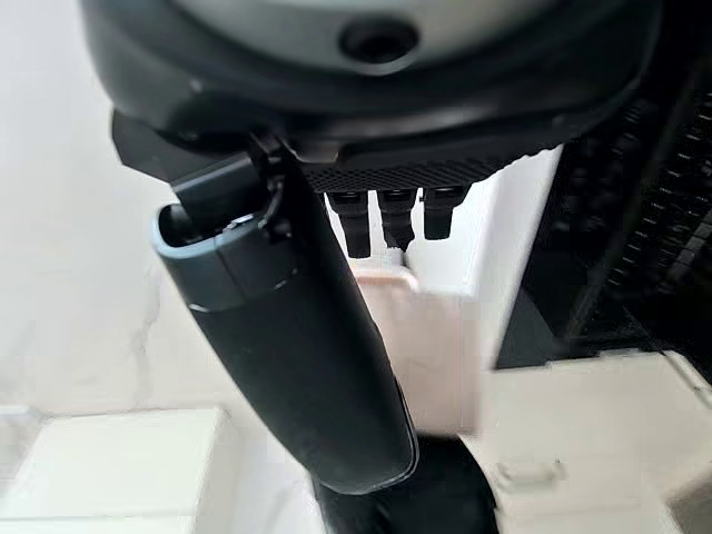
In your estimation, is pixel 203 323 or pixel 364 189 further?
pixel 364 189

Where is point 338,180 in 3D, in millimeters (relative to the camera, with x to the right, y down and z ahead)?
(-4, -25, 85)

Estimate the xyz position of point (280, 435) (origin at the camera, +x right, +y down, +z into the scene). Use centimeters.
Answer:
(-1.8, 3.8, 8.0)

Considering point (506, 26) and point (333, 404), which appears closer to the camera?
point (506, 26)

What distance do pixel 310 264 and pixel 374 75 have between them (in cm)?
3.2

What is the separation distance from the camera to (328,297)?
0.07 meters

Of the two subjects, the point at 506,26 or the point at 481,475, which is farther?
the point at 481,475

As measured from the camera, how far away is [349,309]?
71 mm

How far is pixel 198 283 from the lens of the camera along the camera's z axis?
0.185ft

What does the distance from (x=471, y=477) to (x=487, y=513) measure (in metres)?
0.01

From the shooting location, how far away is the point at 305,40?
4.0cm

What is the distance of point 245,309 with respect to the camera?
0.194 ft

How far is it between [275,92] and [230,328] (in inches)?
1.57

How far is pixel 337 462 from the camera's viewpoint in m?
0.09

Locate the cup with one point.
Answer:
(428, 346)

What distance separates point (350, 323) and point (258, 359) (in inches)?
0.79

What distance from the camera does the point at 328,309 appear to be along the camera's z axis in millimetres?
66

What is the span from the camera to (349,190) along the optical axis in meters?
0.09
